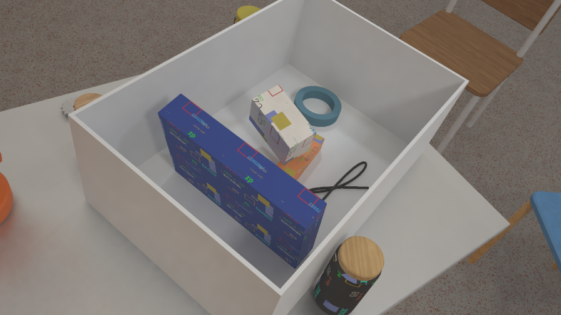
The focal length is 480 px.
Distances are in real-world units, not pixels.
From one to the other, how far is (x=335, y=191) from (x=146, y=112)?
0.399 meters

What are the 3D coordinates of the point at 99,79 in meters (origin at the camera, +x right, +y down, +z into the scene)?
(-0.821, -0.357, 2.189)

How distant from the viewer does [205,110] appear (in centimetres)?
100.5

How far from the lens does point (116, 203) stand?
0.770m

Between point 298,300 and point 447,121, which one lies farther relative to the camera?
point 447,121

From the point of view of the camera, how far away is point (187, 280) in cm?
75.8

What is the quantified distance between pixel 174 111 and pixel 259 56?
349 millimetres

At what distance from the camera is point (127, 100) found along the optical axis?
0.775 meters

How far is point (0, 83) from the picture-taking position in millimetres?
2061

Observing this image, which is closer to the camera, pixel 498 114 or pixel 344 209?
pixel 344 209

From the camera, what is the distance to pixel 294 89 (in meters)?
1.152

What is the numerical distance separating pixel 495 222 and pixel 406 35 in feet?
4.051

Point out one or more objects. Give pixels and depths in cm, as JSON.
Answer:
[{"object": "box", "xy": [241, 180], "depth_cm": 71.9}]

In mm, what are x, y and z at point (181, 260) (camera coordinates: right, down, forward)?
(-150, 156, 728)

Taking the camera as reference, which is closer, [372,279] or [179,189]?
[372,279]

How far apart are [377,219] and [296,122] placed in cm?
25.6

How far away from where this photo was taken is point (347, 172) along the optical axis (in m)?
1.012

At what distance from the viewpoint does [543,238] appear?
2094mm
